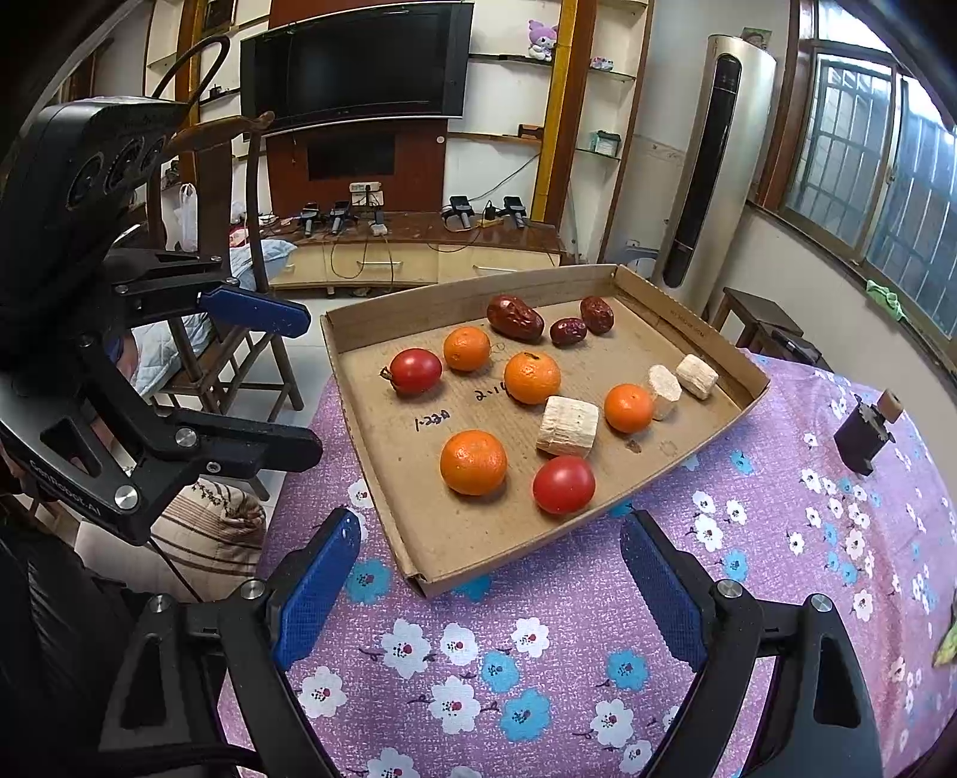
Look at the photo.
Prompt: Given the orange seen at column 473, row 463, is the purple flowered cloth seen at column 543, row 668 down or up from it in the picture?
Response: down

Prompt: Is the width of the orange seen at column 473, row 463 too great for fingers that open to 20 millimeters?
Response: yes

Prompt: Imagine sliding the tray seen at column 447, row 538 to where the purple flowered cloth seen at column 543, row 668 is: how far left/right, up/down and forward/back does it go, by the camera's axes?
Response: right 46 millimeters, down 57 millimeters, back 35 millimeters

